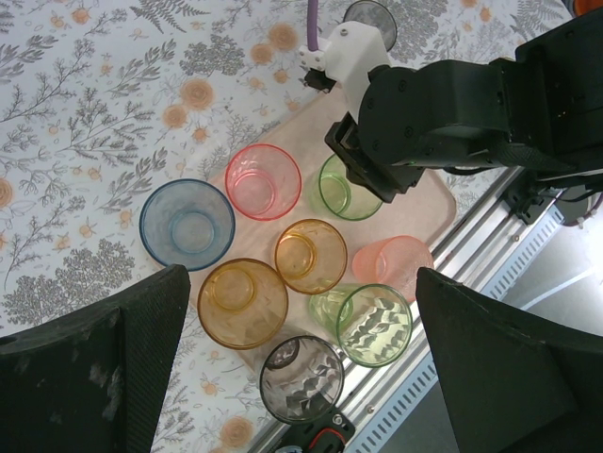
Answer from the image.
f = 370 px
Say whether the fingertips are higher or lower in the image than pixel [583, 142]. lower
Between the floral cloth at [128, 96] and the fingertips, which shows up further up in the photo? the floral cloth at [128, 96]
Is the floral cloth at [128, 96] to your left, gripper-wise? yes
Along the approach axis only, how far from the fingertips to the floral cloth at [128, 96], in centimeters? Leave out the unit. 33.5
